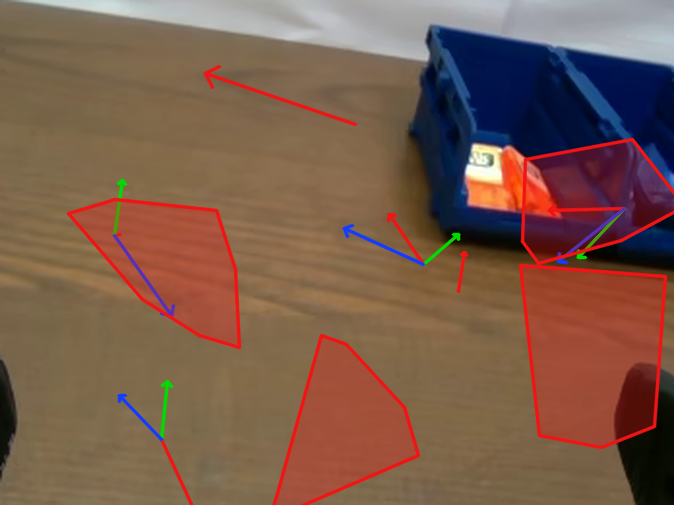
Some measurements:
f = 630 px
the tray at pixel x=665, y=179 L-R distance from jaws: Right by 0.226 m.
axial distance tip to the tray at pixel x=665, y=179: 0.320 m.
